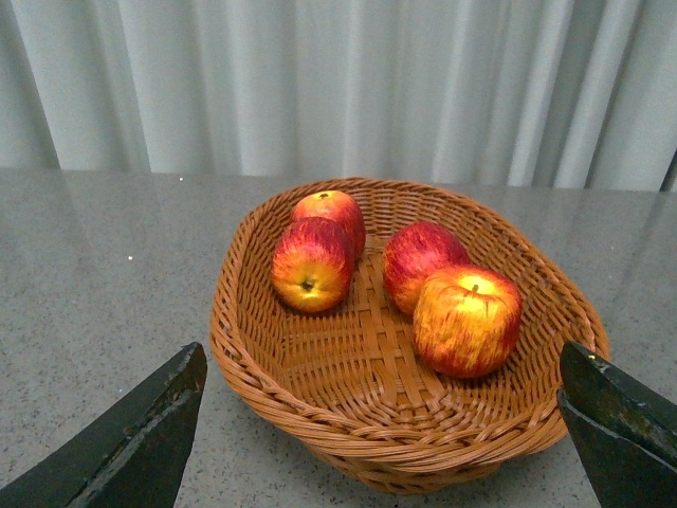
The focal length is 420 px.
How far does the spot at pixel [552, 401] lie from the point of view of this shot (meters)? 0.204 m
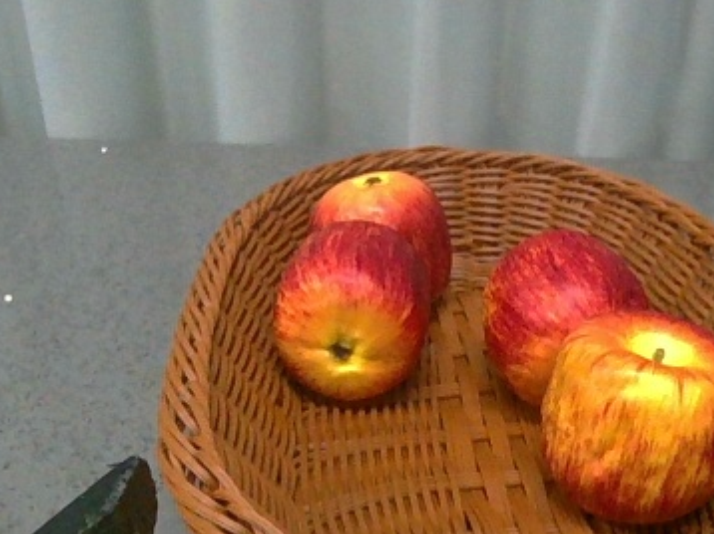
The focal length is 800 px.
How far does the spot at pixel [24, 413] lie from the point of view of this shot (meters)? 0.356 m
